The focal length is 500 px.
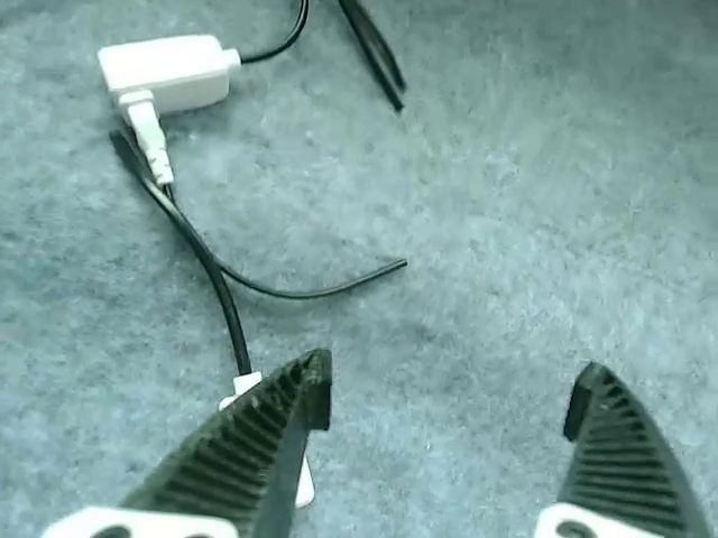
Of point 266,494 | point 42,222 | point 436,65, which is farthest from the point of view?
point 436,65

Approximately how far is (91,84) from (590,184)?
0.832 ft

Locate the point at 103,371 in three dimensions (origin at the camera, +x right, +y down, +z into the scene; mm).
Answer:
(-109, 42, 207)

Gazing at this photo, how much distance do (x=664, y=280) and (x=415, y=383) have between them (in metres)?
0.156

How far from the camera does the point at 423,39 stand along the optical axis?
272mm

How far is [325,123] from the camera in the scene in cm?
24.9

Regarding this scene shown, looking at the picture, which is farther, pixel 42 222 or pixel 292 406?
pixel 42 222

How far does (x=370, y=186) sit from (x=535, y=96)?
113mm

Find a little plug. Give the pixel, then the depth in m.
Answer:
(149, 135), 0.206 m

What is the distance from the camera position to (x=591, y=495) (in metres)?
0.082

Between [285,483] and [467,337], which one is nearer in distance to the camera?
[285,483]

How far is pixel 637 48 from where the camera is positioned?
30.9 centimetres

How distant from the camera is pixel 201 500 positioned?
0.076 metres

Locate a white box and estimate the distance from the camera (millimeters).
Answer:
[169,70], 206 millimeters

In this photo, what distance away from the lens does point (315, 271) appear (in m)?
0.234

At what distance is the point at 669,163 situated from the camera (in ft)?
0.975

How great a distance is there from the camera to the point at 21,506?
0.631 ft

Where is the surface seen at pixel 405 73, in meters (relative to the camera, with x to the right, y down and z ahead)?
(0.018, -0.103, 0.265)

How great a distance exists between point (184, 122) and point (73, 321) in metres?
0.098

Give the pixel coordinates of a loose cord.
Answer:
(338, 289)
